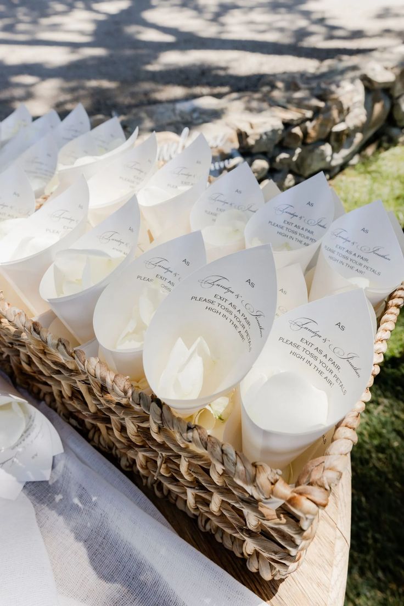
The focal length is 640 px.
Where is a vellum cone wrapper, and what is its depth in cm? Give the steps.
Position in the image: (306, 377)
Edges: (253, 460), (361, 290)
Span in the image = sqrt((361 - 253)^2 + (460 - 290)^2) = 201 px
Physical span ≈ 13.5 cm
Distance from the camera = focal length * physical span / span in the image = 640 * 13.5 / 201 = 43.0 cm
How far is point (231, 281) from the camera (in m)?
0.44
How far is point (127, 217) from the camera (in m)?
0.54
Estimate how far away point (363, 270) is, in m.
0.54
